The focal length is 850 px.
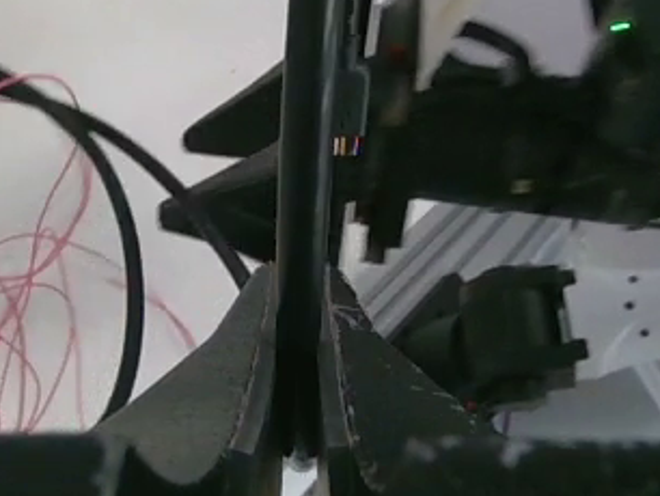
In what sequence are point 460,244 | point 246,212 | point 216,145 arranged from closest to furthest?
point 246,212 → point 216,145 → point 460,244

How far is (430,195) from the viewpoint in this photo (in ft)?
1.054

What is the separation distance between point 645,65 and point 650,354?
0.310m

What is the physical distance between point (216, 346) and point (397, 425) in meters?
0.032

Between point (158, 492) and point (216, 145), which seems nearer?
point (158, 492)

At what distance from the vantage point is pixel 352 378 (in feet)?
0.309

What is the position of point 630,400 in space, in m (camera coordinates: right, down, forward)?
(0.291, 0.146, 0.837)

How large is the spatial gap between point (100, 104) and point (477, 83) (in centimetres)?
31.7

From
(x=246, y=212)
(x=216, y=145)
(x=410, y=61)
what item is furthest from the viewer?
(x=216, y=145)

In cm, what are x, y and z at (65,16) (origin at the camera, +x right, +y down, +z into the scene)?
(-17.8, -15.6, 55.4)

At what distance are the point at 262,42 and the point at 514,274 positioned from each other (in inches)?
10.93

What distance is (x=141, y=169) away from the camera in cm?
55.6

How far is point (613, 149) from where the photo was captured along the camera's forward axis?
0.300 m

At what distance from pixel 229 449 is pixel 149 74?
21.41 inches

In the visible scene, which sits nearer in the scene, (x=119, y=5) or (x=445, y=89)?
(x=445, y=89)

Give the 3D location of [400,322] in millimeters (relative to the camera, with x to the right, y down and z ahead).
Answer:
(54, 57, 663)

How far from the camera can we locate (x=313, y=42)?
100mm

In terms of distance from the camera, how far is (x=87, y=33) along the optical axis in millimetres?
561

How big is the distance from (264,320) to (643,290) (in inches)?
18.09

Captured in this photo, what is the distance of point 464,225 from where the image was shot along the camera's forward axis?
0.762 m

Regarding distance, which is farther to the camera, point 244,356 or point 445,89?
point 445,89

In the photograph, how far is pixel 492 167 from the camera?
0.314m

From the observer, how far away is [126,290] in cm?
50.6
